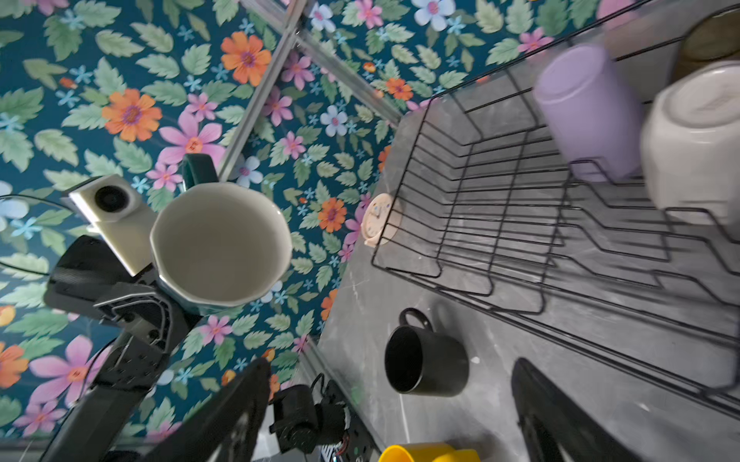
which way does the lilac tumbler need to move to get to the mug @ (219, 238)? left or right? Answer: left
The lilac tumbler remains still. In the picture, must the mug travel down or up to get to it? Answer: up
